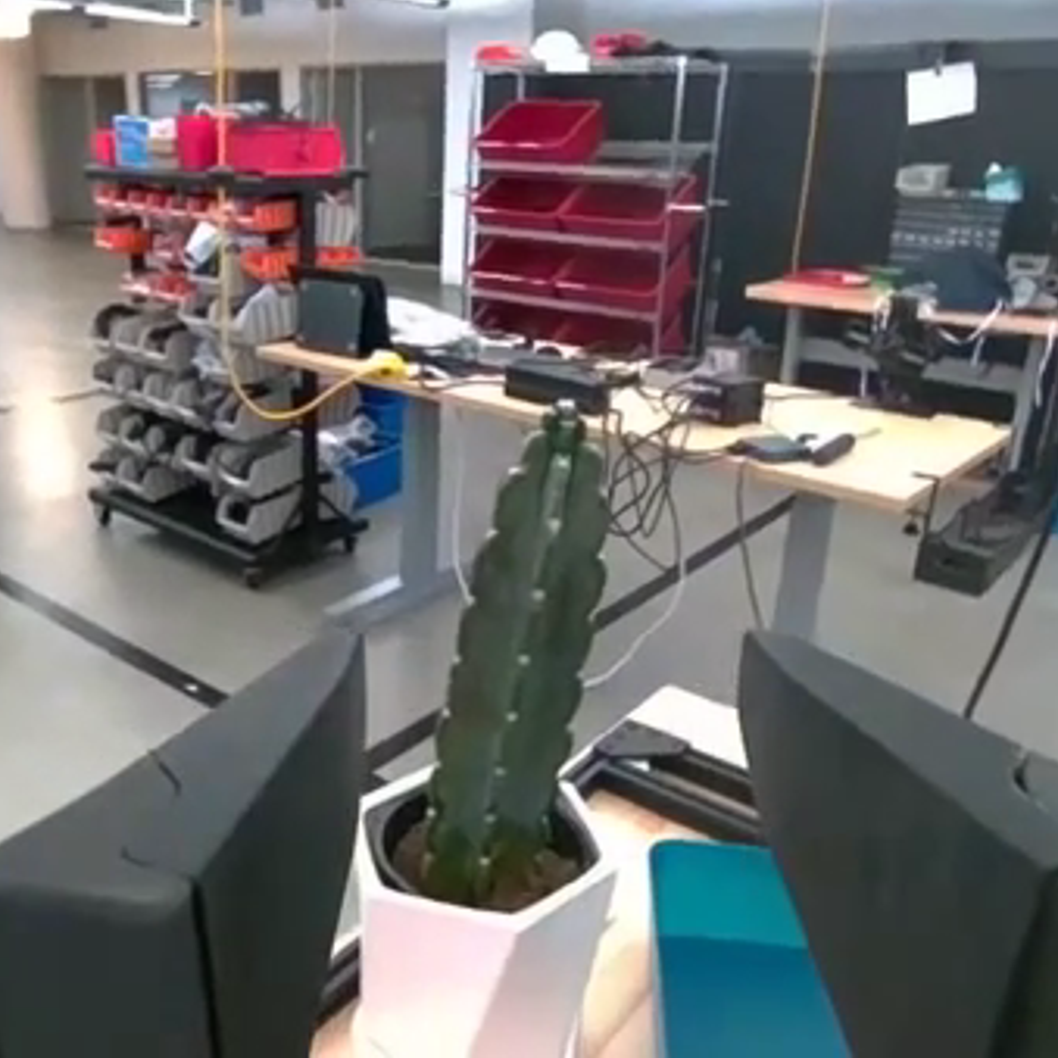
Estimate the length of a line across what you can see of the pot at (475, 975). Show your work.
Physical size ≈ 12.1 cm
Opposite edges: (362, 915), (602, 919)
Size in pixels = √((602 − 362)² + (919 − 915)²) = 240 px
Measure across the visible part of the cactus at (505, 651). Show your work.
Physical size ≈ 5.7 cm
Opposite edges: (459, 642), (578, 667)
Size in pixels = √((578 − 459)² + (667 − 642)²) = 122 px
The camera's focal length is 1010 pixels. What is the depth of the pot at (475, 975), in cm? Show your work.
Depth = focal length × physical size / size in pixels = 1010 × 12.1 / 240 = 50.9 cm
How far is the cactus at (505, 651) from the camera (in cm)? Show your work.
Depth = focal length × physical size / size in pixels = 1010 × 5.7 / 122 = 47.2 cm
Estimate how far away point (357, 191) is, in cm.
336.9
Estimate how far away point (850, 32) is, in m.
5.06
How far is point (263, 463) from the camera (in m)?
3.35
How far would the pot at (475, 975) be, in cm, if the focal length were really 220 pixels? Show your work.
Depth = focal length × physical size / size in pixels = 220 × 12.1 / 240 = 11.1 cm
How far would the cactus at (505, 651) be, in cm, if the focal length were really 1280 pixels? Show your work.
Depth = focal length × physical size / size in pixels = 1280 × 5.7 / 122 = 59.8 cm
